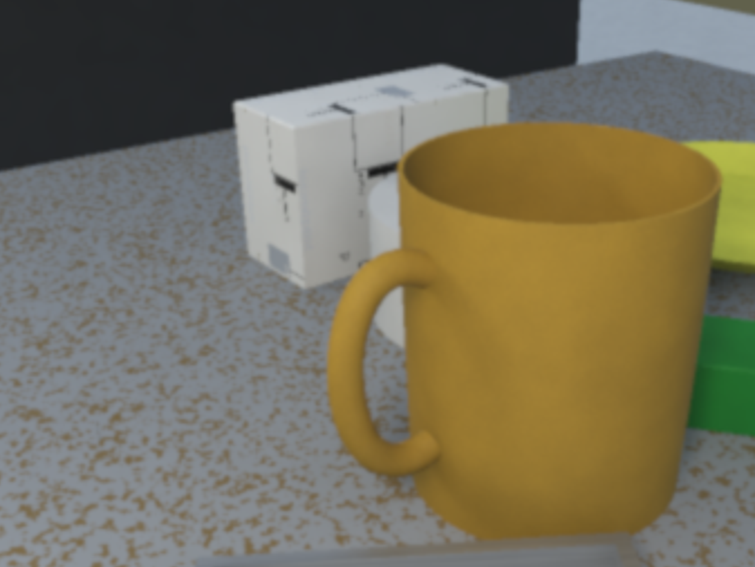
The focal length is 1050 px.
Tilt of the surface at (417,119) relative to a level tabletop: 90°
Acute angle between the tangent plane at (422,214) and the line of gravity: 0°
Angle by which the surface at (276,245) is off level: 90°
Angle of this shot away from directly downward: 66°
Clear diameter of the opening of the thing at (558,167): 9 cm
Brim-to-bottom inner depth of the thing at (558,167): 9 cm
